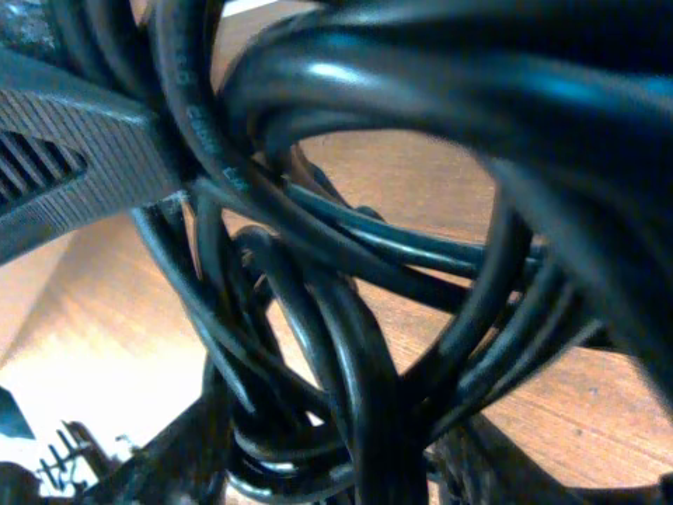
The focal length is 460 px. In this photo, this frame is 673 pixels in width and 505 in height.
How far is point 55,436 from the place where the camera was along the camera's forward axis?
0.58 m

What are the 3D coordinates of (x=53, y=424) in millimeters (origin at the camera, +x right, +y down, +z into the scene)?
(-400, 243, 636)

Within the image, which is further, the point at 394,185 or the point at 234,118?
the point at 394,185

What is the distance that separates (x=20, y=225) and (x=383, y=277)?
0.229ft

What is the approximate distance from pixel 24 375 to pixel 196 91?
89.6 cm

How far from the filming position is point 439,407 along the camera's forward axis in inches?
3.15

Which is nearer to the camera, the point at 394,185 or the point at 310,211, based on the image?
the point at 310,211

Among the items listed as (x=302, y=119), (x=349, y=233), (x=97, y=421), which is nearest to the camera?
(x=302, y=119)

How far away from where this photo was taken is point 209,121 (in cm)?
6.5

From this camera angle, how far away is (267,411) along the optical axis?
4.12 inches

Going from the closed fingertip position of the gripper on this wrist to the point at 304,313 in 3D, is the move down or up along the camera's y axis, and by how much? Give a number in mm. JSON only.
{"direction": "up", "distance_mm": 23}

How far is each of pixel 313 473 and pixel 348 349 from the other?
37mm

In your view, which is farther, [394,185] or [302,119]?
[394,185]

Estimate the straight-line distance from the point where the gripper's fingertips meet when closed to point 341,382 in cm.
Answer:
1.6

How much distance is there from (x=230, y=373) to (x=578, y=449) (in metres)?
0.26

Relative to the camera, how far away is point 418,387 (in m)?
0.08

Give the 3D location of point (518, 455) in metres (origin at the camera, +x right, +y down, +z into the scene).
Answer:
(0.026, 0.029, 0.066)

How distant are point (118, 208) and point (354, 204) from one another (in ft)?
1.31

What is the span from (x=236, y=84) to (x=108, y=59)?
0.070 ft

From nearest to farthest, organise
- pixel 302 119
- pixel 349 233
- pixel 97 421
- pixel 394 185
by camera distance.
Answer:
pixel 302 119, pixel 349 233, pixel 394 185, pixel 97 421

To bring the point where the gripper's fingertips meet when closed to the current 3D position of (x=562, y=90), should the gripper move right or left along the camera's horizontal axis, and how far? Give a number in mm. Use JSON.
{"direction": "right", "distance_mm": 24}

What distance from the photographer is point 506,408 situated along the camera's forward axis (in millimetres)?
306

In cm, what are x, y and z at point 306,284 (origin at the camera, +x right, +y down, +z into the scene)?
(-0.6, 0.6, 8.6)

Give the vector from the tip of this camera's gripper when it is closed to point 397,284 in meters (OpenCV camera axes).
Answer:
(0.012, -0.029, -0.011)

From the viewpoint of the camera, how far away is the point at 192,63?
0.197 ft

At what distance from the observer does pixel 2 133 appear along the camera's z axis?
0.07 m

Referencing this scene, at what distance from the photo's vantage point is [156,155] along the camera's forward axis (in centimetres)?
7.0
